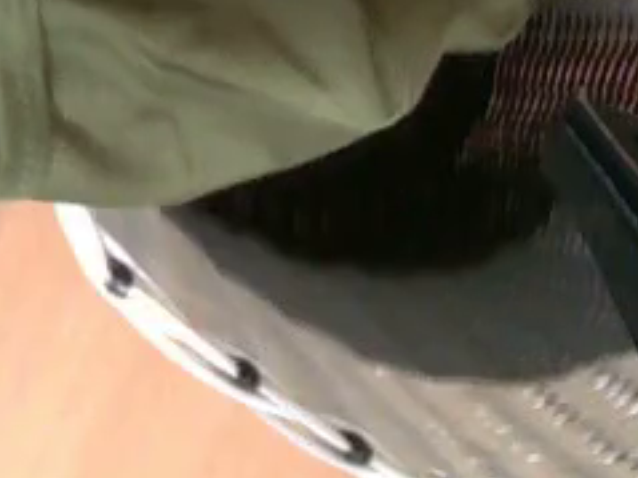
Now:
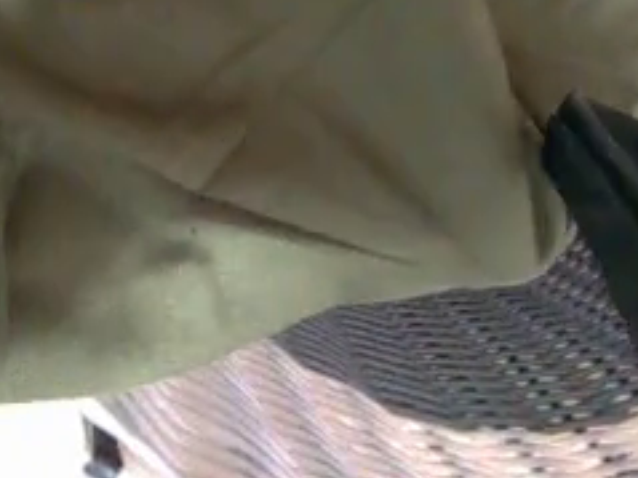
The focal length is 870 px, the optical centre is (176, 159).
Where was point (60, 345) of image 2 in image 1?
[95, 193]
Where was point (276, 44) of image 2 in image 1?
out of view
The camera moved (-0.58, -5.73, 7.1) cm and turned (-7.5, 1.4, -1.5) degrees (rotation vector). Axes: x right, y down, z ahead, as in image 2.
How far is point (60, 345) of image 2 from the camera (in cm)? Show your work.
Same point in image 1: (95, 193)
Lens distortion: small
Corrected for the turn = (95, 193) rotated by (7.5, -1.4, 1.5) degrees = (74, 76)
Shift in y = 76 - 345 = -269 px
Pixels from centre = 76 - 159 = -83 px
Depth = (focal length * move down - pixels from centre * move ahead) / shift = (870 * (-5.73) - (-83) * 7.1) / (-269) = (-4985.1 - (-589.3)) / (-269) = -4395.8 / (-269) = 16.3 cm
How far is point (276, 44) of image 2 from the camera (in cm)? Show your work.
Same point in image 1: out of view, so can't triangulate
Estimated depth: about 15.1 cm
